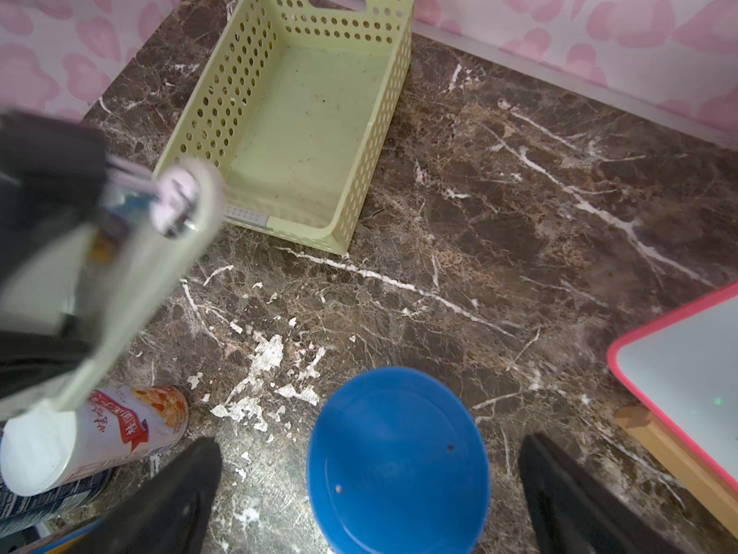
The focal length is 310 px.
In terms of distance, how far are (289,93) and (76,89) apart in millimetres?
370

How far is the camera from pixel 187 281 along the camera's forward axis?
0.38 metres

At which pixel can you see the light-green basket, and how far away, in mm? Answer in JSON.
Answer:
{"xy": [310, 135], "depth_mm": 408}

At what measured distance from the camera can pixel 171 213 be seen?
111mm

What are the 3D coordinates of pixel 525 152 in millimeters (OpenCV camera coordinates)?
(178, -132, 358)

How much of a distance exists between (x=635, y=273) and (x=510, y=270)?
115mm

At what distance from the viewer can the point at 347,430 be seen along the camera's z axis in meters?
0.12

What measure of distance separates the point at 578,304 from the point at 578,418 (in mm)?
100

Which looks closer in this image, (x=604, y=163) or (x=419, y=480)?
(x=419, y=480)

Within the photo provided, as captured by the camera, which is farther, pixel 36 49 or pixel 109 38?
pixel 109 38

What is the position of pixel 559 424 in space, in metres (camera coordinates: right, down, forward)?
(0.174, 0.126, 0.286)

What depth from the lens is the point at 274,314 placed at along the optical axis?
1.153 ft

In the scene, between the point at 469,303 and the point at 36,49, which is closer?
the point at 469,303

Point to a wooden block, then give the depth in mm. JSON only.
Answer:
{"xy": [675, 460], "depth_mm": 221}

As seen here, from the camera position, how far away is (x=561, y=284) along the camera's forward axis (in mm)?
316

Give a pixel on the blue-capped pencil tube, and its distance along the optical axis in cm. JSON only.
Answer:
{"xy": [399, 460], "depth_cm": 11.4}

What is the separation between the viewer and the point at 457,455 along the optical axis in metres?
0.11

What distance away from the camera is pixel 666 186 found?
325mm

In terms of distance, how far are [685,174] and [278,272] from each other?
0.45 meters

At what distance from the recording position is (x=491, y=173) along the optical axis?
0.36 meters
